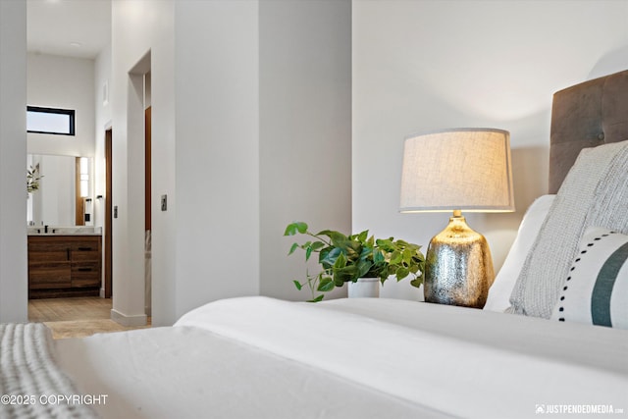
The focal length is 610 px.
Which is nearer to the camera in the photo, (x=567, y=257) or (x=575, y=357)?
(x=575, y=357)

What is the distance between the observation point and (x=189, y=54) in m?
3.66

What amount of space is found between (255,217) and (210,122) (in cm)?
63

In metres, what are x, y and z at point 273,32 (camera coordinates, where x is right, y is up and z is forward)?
(-0.25, 1.07, 3.71)

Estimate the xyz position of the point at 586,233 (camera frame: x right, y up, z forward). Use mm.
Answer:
(585, -51, 1313)

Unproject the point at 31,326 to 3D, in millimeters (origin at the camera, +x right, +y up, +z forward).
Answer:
(-574, -238, 1243)

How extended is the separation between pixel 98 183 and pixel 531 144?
6.38 metres

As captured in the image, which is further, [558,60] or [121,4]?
[121,4]

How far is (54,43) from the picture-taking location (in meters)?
7.16

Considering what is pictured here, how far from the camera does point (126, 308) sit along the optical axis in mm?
4891

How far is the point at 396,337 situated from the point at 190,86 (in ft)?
9.91

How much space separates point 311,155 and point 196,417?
3.18 m

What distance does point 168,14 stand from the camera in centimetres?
373

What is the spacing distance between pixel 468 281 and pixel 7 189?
2.42 m

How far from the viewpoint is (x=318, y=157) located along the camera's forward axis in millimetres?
3861

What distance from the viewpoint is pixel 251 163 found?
3.67 meters

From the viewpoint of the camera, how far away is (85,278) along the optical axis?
737cm

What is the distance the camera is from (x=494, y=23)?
2.26m

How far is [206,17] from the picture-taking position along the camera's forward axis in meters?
3.69

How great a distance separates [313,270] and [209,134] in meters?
1.05

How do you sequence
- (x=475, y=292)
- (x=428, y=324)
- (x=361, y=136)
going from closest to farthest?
(x=428, y=324), (x=475, y=292), (x=361, y=136)

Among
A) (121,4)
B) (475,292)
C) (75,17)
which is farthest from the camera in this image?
(75,17)

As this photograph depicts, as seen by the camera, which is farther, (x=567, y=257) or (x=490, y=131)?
(x=490, y=131)
